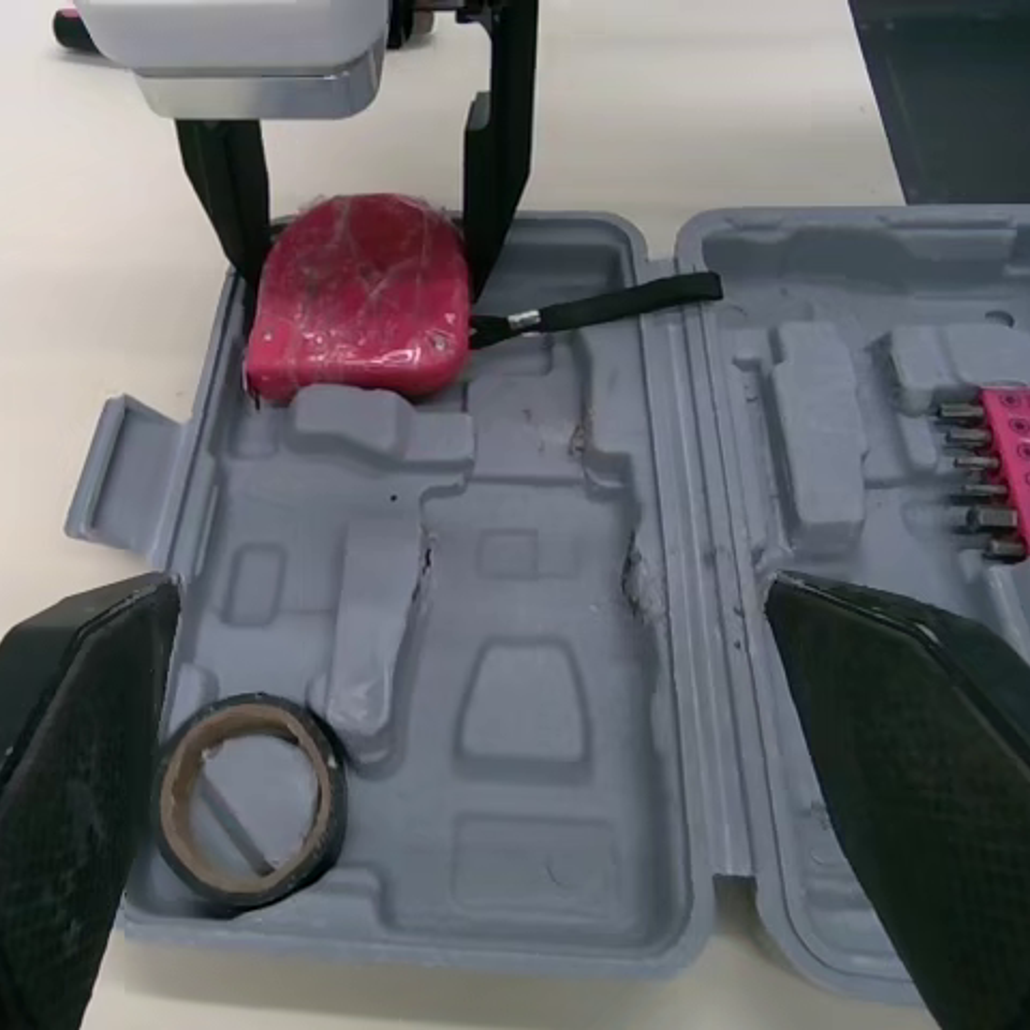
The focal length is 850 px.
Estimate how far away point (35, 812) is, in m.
0.062
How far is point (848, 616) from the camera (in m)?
0.081
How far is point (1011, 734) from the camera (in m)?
0.061
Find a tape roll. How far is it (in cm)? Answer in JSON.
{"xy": [249, 726], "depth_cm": 18.0}
